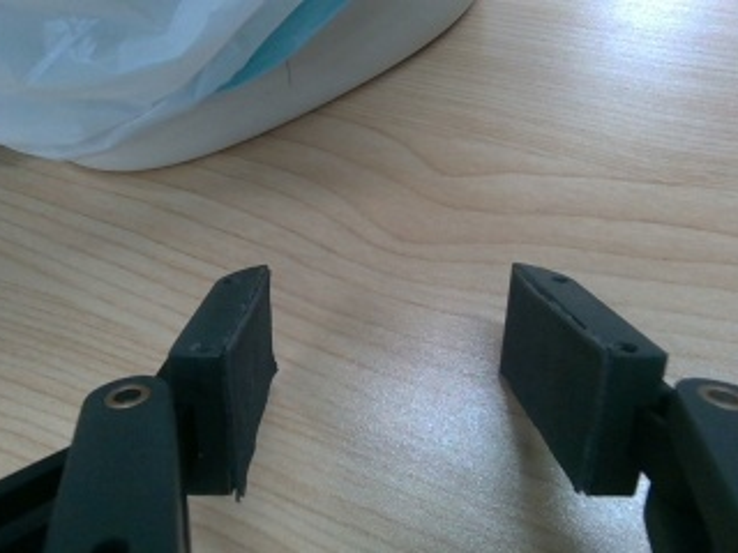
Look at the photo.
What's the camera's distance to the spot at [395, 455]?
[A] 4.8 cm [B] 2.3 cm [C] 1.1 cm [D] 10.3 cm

[D]

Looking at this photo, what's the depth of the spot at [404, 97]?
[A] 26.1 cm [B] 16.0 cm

[B]

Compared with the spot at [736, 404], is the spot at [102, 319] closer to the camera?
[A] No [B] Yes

[A]

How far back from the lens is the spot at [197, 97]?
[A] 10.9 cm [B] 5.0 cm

[A]

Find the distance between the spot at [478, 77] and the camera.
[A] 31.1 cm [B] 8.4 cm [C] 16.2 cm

[C]

